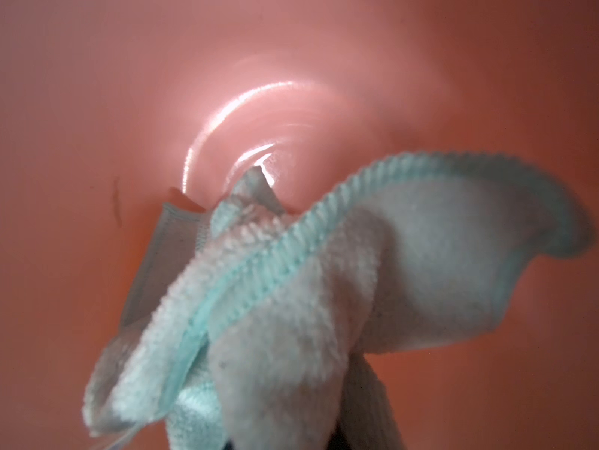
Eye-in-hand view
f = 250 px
Q1. What depth does the camera see the spot at pixel [260, 104] at? Say it as you would aloud.
A1. six inches

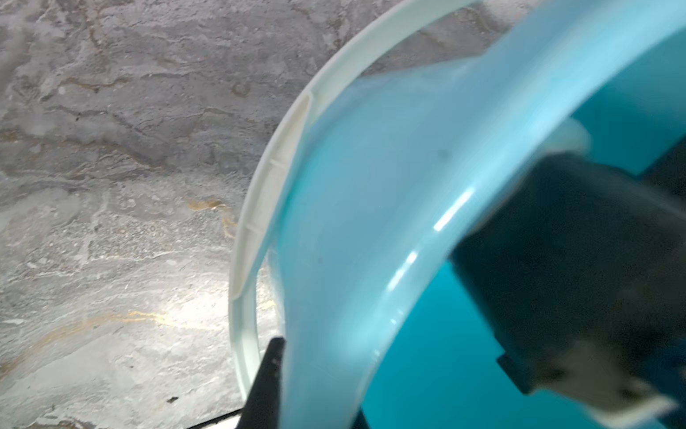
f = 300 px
Q2. What depth does the camera see the spot at pixel [175, 245] at? Say it as you would aloud.
A2. eight inches

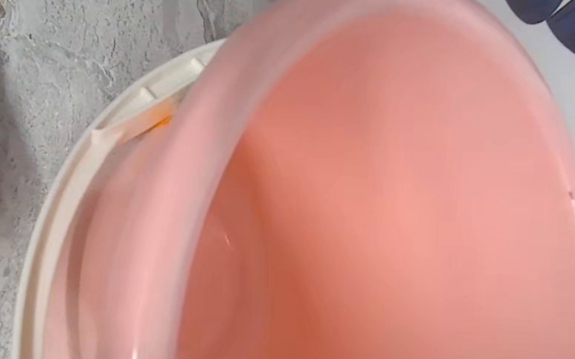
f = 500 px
Q3. What depth does the camera see the spot at pixel [60, 141] at? Say it as you would aloud.
A3. ten inches

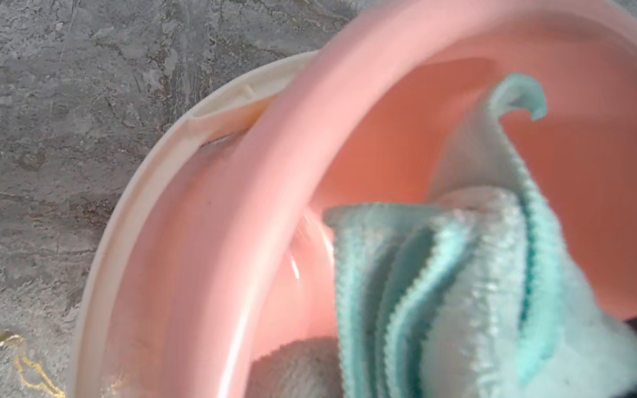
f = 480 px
Q4. What depth does the camera see the spot at pixel [517, 294] at? Say it as you would aloud.
A4. four inches

